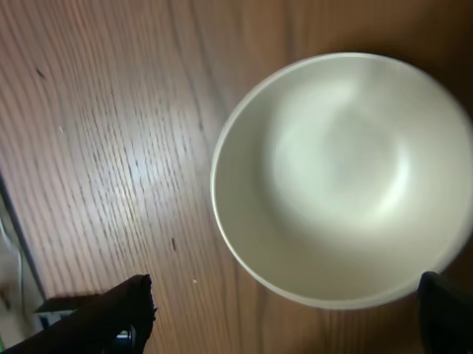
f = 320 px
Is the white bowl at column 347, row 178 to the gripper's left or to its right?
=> right
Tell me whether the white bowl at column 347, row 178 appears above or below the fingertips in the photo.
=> above
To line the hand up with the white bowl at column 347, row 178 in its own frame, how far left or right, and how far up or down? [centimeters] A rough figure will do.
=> 6 to the right, 5 down
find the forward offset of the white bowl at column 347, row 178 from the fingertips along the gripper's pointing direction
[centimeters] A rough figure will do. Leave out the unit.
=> 17
